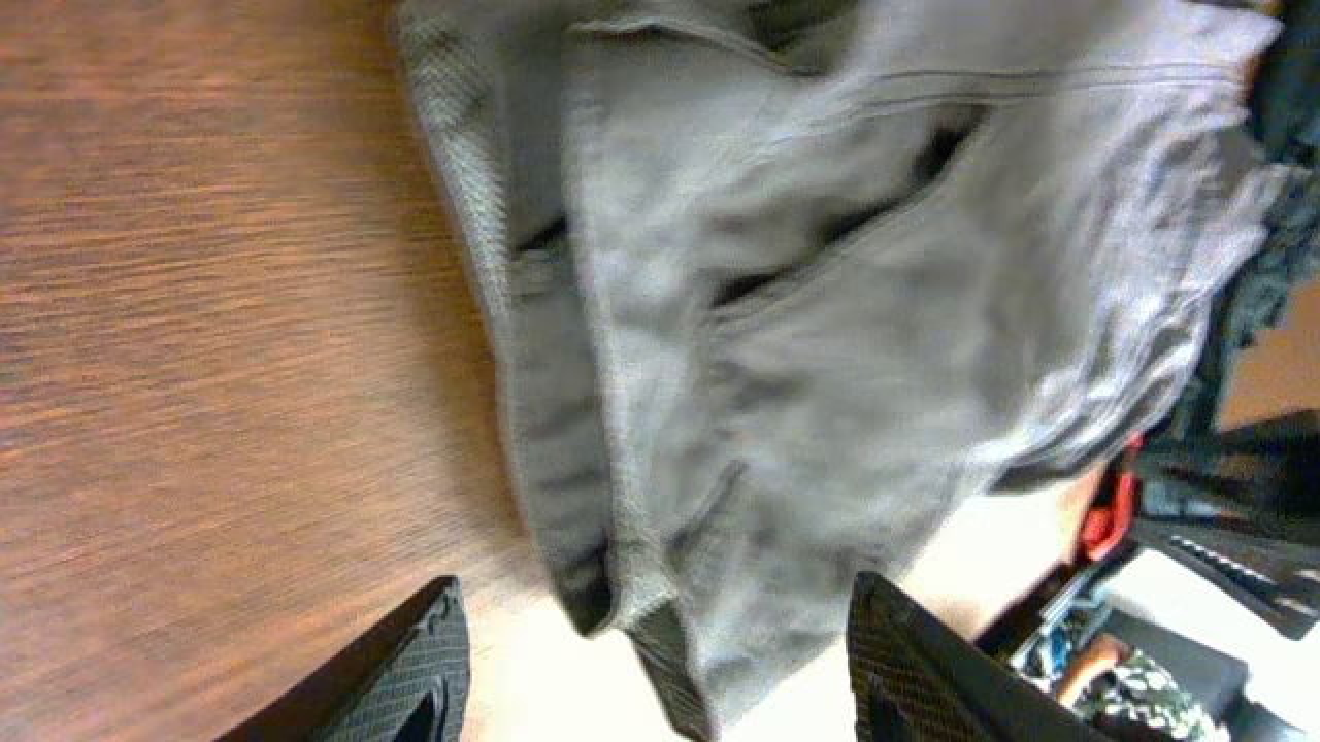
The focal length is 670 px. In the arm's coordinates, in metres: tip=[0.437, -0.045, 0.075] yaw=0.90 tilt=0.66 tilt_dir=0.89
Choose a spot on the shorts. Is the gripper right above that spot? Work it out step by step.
Shorts: pixel (828, 310)
Where the gripper would land: (431, 384)
Error right in the picture ≈ 0.139 m
Error up in the picture ≈ -0.012 m (measured in the arm's xy plane; from this camera angle, the point appears above the landing spot)
Picture right, in the arm's axes = (cos(yaw), sin(yaw)) = (cos(0.90), sin(0.90)) = (0.622, 0.783)
Picture up, in the arm's axes = (-sin(yaw), cos(yaw)) = (-0.783, 0.622)
Move = error right · picture right + error up · picture up = 0.139 · (0.622, 0.783) + (-0.012) · (-0.783, 0.622) = (0.096, 0.101) m
Target = tip + move = (0.437, -0.045) + (0.096, 0.101) = (0.533, 0.056) m
Distance to move = √(0.096² + 0.101²) = 0.139 m
Lined up (within 0.02 m)? 0.139 ≥ 0.02, so no
